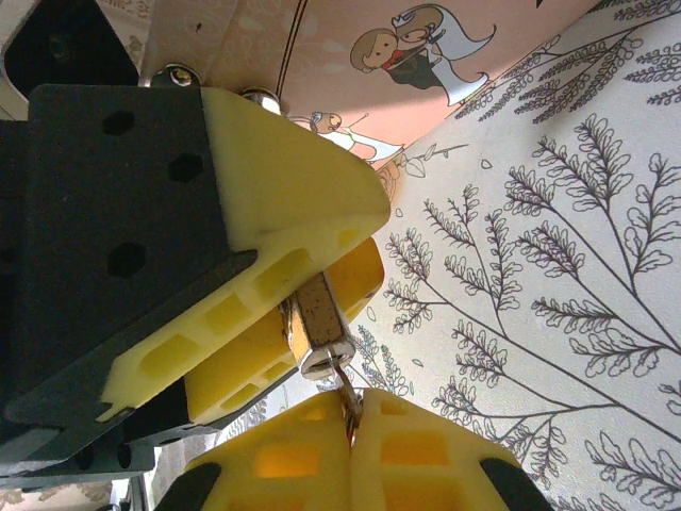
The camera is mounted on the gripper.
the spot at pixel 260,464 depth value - 0.064 metres
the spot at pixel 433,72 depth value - 0.114 metres
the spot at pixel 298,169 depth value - 0.075 metres
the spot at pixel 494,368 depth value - 0.102 metres
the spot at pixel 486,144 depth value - 0.115 metres
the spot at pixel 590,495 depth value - 0.078 metres
